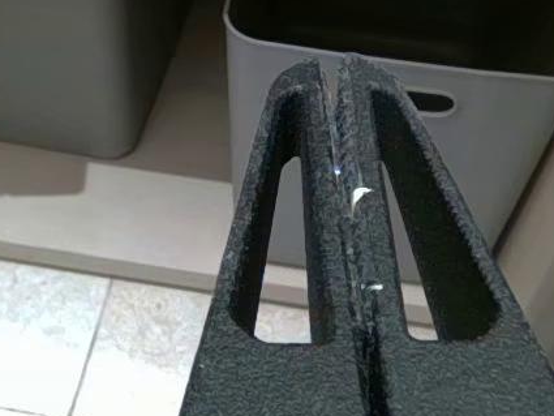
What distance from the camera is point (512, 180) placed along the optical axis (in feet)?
2.216

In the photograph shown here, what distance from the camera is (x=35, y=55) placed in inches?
29.74

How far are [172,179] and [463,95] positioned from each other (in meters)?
0.372

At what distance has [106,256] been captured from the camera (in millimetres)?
825

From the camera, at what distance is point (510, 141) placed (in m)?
0.632

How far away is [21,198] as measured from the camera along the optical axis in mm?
853

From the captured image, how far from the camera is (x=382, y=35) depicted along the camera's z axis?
812 millimetres

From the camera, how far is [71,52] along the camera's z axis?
746 millimetres

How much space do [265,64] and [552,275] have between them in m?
0.275

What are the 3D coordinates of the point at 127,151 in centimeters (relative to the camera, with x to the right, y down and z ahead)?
(-15.4, -5.9, 87.8)

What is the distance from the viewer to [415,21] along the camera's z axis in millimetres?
816

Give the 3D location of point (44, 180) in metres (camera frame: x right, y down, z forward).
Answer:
(-0.235, -0.029, 0.865)

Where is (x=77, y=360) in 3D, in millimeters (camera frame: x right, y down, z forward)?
(-184, 139, 801)

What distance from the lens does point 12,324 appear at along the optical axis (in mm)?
813

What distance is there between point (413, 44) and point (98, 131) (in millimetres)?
321

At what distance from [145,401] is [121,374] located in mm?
33

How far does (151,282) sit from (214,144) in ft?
0.528
